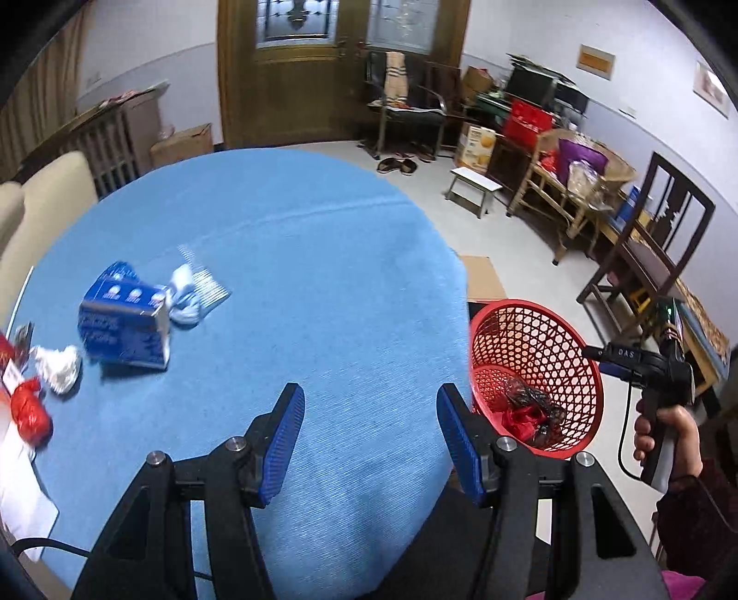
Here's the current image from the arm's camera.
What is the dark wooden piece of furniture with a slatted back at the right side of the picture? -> A wooden chair
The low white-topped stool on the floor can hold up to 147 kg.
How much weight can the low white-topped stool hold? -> The low white-topped stool can hold up to 147 kg.
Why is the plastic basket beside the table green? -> The basket beside the table is actually red, not green.
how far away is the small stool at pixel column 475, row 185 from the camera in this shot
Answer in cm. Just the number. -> 151.5
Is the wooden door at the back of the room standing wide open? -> No, the door is closed.
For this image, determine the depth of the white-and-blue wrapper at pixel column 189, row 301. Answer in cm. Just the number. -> 23.9
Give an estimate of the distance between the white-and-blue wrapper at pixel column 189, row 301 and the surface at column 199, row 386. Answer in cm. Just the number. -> 8.6
